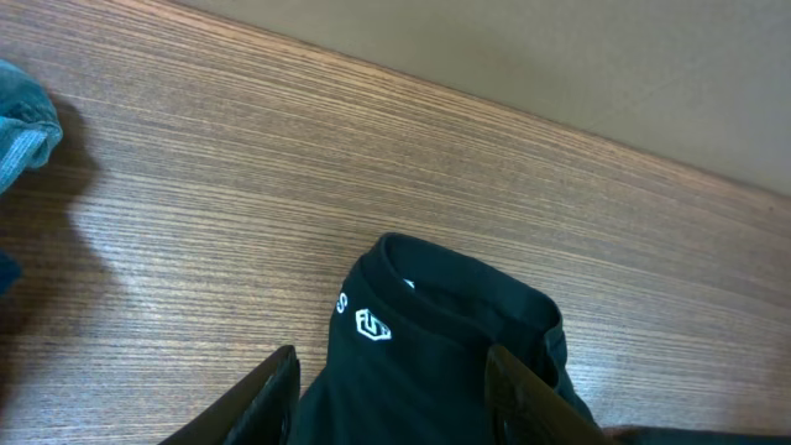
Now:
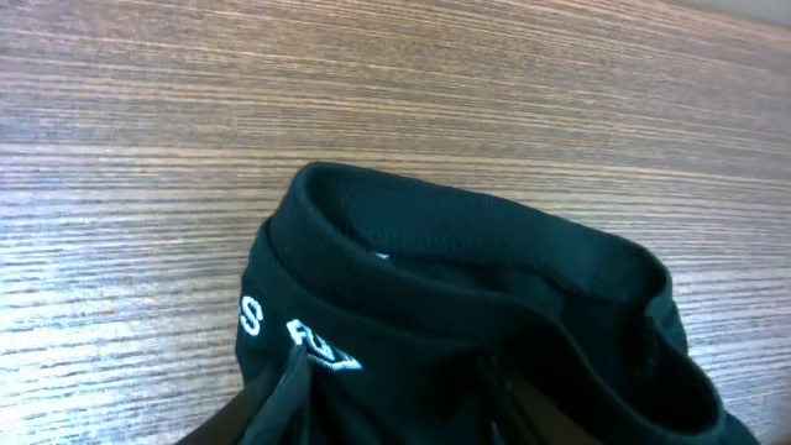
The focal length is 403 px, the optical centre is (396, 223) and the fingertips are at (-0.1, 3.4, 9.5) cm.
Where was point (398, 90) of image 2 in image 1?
[434, 186]
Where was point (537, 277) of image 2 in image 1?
[491, 307]
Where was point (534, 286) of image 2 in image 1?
[489, 311]
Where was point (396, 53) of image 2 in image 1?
[436, 163]
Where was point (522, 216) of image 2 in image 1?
[489, 273]
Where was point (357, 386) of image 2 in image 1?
[386, 349]
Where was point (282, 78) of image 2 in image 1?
[372, 171]
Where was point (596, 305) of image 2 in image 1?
[521, 328]
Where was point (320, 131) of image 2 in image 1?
[388, 205]
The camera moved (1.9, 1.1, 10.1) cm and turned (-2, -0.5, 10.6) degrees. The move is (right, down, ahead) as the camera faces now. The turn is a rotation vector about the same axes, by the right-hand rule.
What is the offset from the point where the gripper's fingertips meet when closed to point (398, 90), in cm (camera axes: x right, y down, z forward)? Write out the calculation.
In image 1: (434, 186)
Lens distortion: small
Corrected for the turn = (434, 186) rotated by (2, 0.5, -10.6) degrees = (429, 165)
Parallax in y = 165 - 90 = 75 px
Pixels from centre = 165 - 223 = -58 px
Depth = (focal length * move down - pixels from centre * move ahead) / parallax = (403 * 1.1 - (-58) * 10.1) / 75 = (443.3 - (-585.8)) / 75 = 1029.1 / 75 = 13.7 cm
Right of the camera = (x - centre x) * depth / focal length = (398 - 396) * 13.7 / 403 = 0.1 cm
Down from the camera = (y - centre y) * depth / focal length = (90 - 223) * 13.7 / 403 = -4.5 cm
From the fingertips = (right, down, depth) - fingertips = (0.1, -4.5, 13.7) - (-0.1, 3.4, 9.5) = (0.2, -7.9, 4.2) cm
Between the fingers? no
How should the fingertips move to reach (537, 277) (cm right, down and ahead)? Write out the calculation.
In image 1: (491, 307)
Lens distortion: small
Corrected for the turn = (491, 307) rotated by (2, 0.5, -10.6) degrees = (507, 274)
Parallax in x = 507 - 537 = -30 px
Pixels from centre = 507 - 396 = 111 px
Depth = (focal length * move right - pixels from centre * move ahead) / parallax = (403 * 1.9 - 111 * 10.1) / (-30) = (765.7 - 1121.1) / (-30) = -355.4 / (-30) = 11.8 cm
Right of the camera = (x - centre x) * depth / focal length = (537 - 396) * 11.8 / 403 = 4.1 cm
Down from the camera = (y - centre y) * depth / focal length = (277 - 223) * 11.8 / 403 = 1.6 cm
From the fingertips = (right, down, depth) - fingertips = (4.1, 1.6, 11.8) - (-0.1, 3.4, 9.5) = (4.2, -1.8, 2.3) cm
Between the fingers? no
